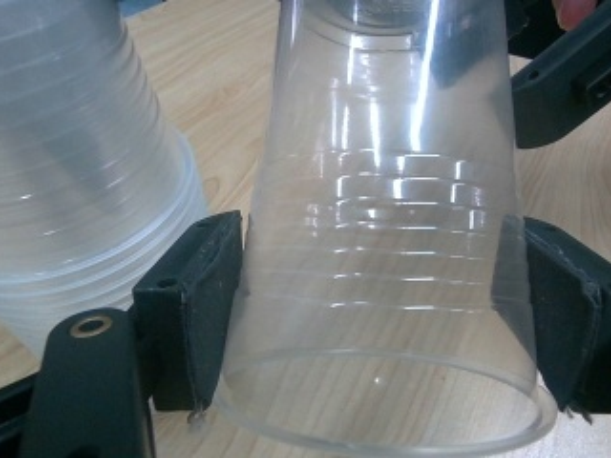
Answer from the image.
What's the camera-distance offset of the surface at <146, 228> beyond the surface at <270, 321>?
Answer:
approximately 1.3 inches
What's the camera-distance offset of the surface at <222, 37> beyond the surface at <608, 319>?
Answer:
approximately 13.8 inches
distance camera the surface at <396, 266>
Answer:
approximately 2.8 inches
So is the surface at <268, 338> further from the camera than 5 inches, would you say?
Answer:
no
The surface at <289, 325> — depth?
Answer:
approximately 3.0 inches
